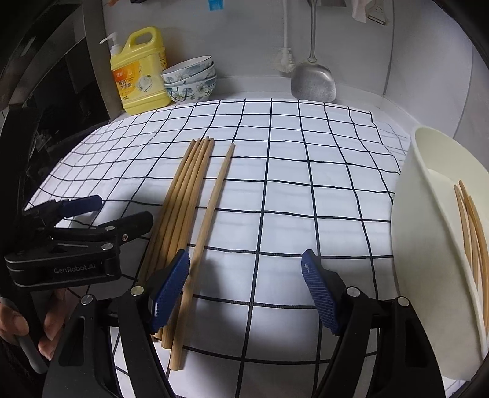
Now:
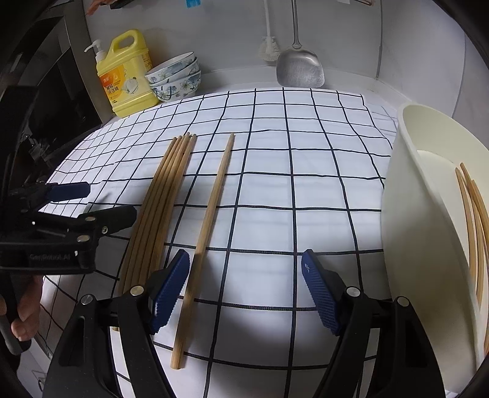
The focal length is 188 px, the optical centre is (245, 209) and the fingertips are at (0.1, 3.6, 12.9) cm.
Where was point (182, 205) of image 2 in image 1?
[205, 208]
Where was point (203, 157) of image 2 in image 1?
[223, 162]
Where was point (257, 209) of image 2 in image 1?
[280, 215]
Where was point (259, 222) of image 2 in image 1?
[283, 227]
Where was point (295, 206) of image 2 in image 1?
[316, 214]
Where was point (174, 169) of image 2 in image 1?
[195, 171]
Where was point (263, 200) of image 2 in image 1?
[285, 208]
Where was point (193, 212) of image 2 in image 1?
[216, 216]
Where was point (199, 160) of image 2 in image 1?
[220, 164]
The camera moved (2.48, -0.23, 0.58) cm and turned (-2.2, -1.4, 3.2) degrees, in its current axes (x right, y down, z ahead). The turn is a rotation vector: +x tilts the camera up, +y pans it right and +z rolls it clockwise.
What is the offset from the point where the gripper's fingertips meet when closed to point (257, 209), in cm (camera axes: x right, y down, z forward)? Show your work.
In image 1: (280, 215)
Lens distortion: small
With the camera's turn undone = (280, 215) rotated by (2.2, 1.4, -3.2) degrees = (285, 206)
Disparity in x = 285 − 257 = 28 px
Pixels from centre = 285 − 245 = 40 px
Depth = (focal length × move right − pixels from centre × move ahead) ÷ disparity = (188 × 2.48 − 40 × 0.58) ÷ 28 = (466.24 − 23.2) ÷ 28 = 443.04 ÷ 28 = 15.8 cm
Right of the camera = (x − centre x) × depth ÷ focal length = (257 − 245) × 15.8 ÷ 188 = 1.0 cm
Down from the camera = (y − centre y) × depth ÷ focal length = (209 − 209) × 15.8 ÷ 188 = 0.0 cm
Offset = (right, down, depth) − fingertips = (1.0, 0.0, 15.8) − (0.1, 3.6, 12.9) = (0.9, -3.6, 2.9) cm
Is that point where the fingertips would close? no
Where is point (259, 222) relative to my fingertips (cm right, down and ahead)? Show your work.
In image 1: (283, 227)
Lens distortion: small
With the camera's turn undone = (283, 227) rotated by (2.2, 1.4, -3.2) degrees = (288, 218)
Disparity in x = 288 − 259 = 29 px
Pixels from centre = 288 − 245 = 43 px
Depth = (focal length × move right − pixels from centre × move ahead) ÷ disparity = (188 × 2.48 − 43 × 0.58) ÷ 29 = (466.24 − 24.94) ÷ 29 = 441.3 ÷ 29 = 15.2 cm
Right of the camera = (x − centre x) × depth ÷ focal length = (259 − 245) × 15.2 ÷ 188 = 1.1 cm
Down from the camera = (y − centre y) × depth ÷ focal length = (222 − 209) × 15.2 ÷ 188 = 1.1 cm
Offset = (right, down, depth) − fingertips = (1.1, 1.1, 15.2) − (0.1, 3.6, 12.9) = (1.0, -2.5, 2.3) cm
Is that point where the fingertips would close? no
